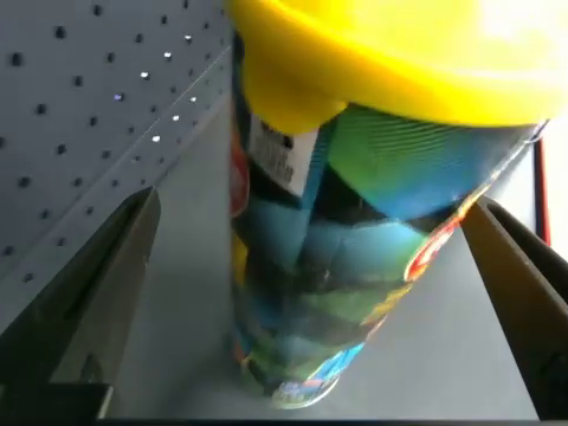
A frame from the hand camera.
[request] How far off is point x=307, y=273 from whoever took this picture?
1) 9.8 centimeters 2) 14.9 centimeters
[reply] 1) 9.8 centimeters
[request] Who's closer to the camera, point x=205, y=20 or point x=108, y=342?
1) point x=205, y=20 2) point x=108, y=342
[reply] 2) point x=108, y=342
[request] Would you say the can at x=342, y=272 sits under 17 centimeters away from the camera?
1) No 2) Yes
[reply] 2) Yes
[request] Which is farther out, point x=63, y=383 or point x=176, y=160?
1) point x=176, y=160 2) point x=63, y=383
[reply] 1) point x=176, y=160
